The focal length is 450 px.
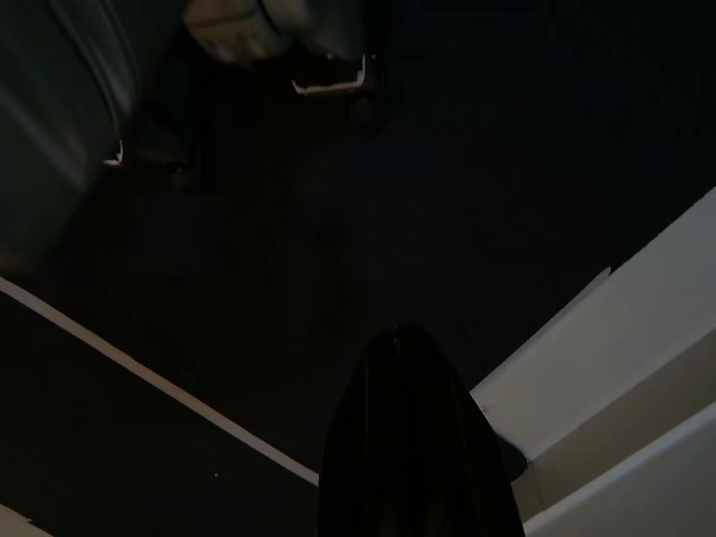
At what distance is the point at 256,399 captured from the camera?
2.893ft

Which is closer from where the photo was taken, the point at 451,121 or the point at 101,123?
the point at 101,123

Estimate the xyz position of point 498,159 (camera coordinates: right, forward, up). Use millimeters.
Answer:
(199, 642, 147)

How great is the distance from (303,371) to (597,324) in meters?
0.52

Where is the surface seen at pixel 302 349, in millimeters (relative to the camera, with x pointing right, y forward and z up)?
(-100, 815, -155)

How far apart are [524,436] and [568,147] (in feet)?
1.88

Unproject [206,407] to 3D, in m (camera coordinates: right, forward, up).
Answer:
(-0.304, 0.905, -0.289)

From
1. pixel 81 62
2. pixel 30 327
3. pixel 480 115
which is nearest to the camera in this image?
pixel 81 62

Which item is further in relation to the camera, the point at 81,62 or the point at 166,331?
the point at 166,331

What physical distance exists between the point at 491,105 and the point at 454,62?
0.08 metres

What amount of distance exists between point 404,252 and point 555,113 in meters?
0.29

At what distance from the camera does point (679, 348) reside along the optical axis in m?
0.76

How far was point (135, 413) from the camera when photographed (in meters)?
0.94

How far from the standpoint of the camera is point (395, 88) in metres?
0.62

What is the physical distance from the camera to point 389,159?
0.66m

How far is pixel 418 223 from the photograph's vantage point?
2.265 feet

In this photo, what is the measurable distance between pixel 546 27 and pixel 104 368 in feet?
3.15

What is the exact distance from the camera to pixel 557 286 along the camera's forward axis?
0.70 metres

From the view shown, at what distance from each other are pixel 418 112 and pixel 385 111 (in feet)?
0.15

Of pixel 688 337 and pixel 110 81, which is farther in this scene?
pixel 688 337

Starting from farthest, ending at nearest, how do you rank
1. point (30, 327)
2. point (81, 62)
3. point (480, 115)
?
point (30, 327) → point (480, 115) → point (81, 62)

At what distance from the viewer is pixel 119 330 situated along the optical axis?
854 mm

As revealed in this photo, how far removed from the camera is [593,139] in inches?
24.48
